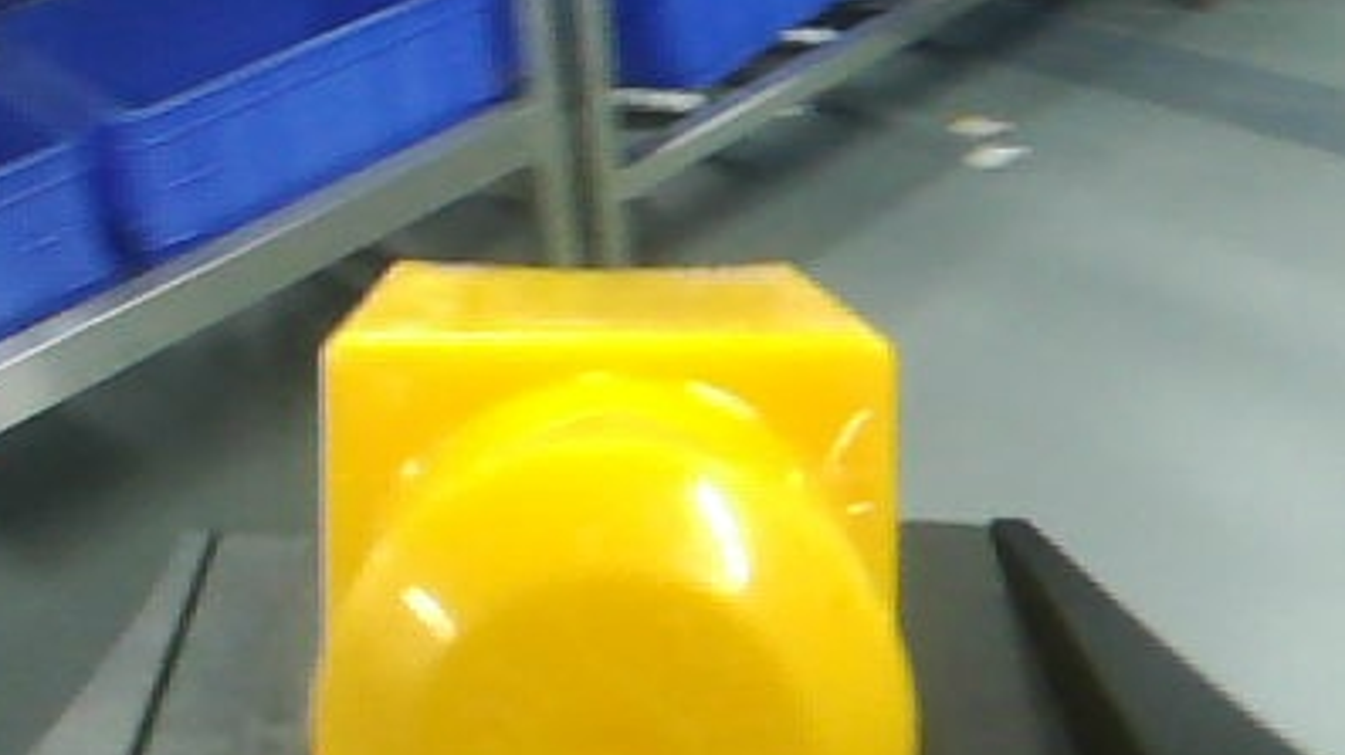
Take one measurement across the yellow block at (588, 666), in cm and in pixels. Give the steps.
Real size ≈ 2.8 cm
Opposite edges: (323, 666), (902, 666)
Apparent size = 902 - 323 = 579 px
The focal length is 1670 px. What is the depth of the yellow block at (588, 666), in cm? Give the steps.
Depth = focal length × real size / apparent size = 1670 × 2.8 / 579 = 8.1 cm
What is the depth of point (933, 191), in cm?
228.9
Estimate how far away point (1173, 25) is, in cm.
266.2
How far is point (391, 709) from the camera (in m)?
0.081
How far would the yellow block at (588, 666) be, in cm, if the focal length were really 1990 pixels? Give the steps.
Depth = focal length × real size / apparent size = 1990 × 2.8 / 579 = 9.6 cm
